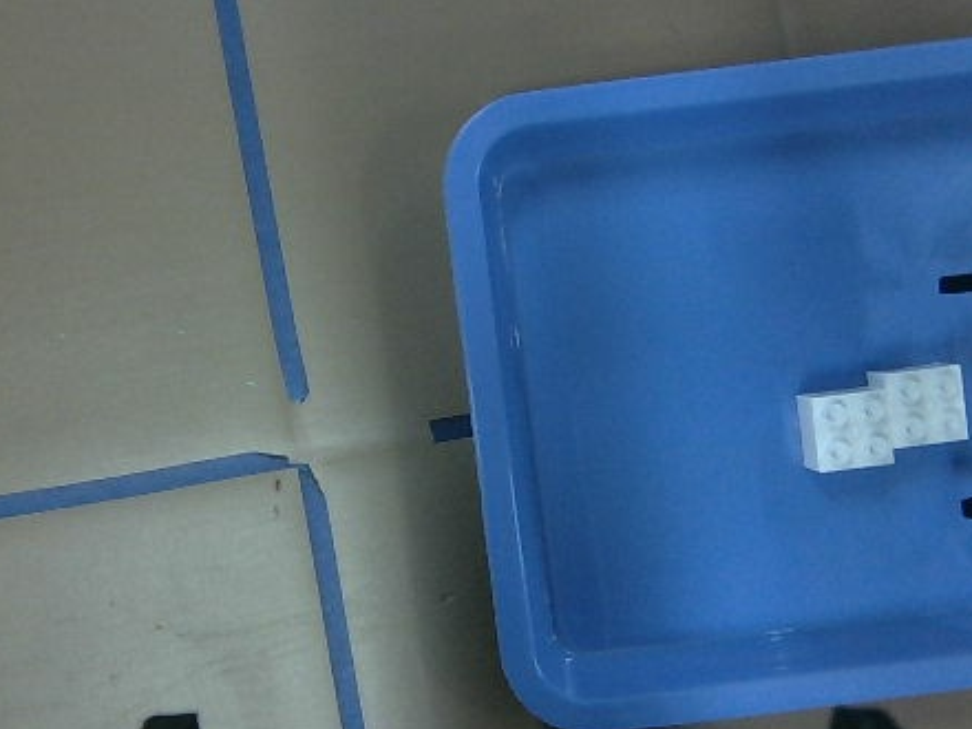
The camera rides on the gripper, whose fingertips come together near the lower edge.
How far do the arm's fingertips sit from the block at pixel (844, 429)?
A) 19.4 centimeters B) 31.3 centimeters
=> B
